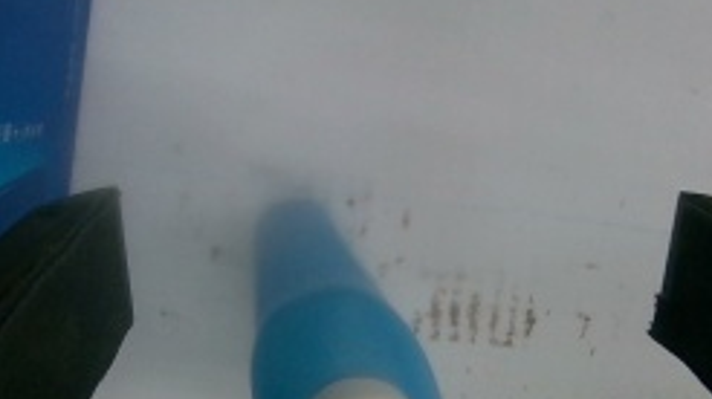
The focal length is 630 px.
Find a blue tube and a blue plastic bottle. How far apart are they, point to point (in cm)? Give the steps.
Blue tube: pixel (337, 339), depth ≈ 17.3 cm
Blue plastic bottle: pixel (345, 383), depth ≈ 15.9 cm
Difference in the image plane ≈ 0.8 cm
Depth difference = 17.3 - 15.9 = 1.4 cm
Distance = sqrt(difference in the image plane^2 + depth difference^2) = sqrt(0.8^2 + 1.4^2) = 1.6 cm
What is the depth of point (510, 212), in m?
0.348
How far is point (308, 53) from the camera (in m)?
0.326
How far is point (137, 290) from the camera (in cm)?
33.1
